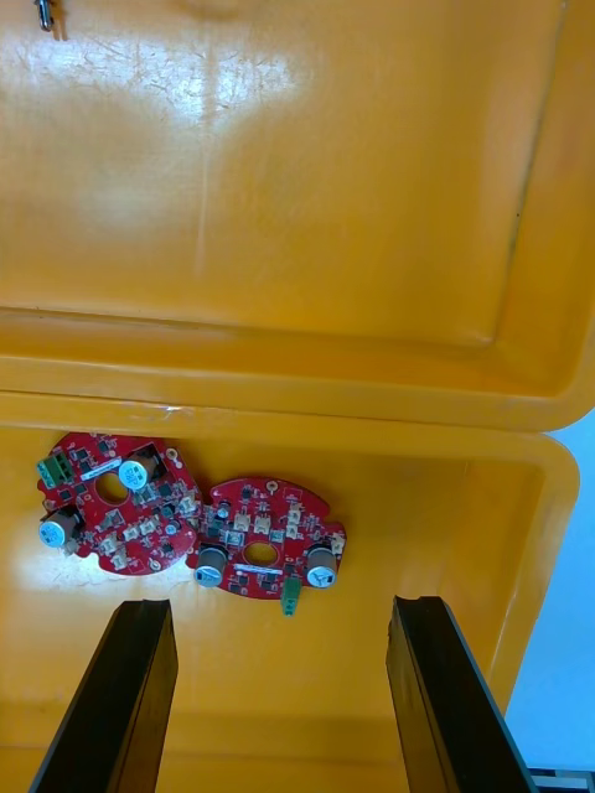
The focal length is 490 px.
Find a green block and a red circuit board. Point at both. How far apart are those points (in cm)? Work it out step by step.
Green block: at (290, 592), depth ≈ 28.4 cm
Red circuit board: at (155, 527), depth ≈ 26.8 cm
Offset in the image plane ≈ 8.6 cm
Depth offset = 28.4 − 26.8 = 1.6 cm
Total distance = √(offset in the image plane² + depth offset²) = √(8.6² + 1.6²) = 8.7 cm
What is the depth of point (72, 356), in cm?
19.1
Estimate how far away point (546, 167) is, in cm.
22.0
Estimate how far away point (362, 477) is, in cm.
27.5
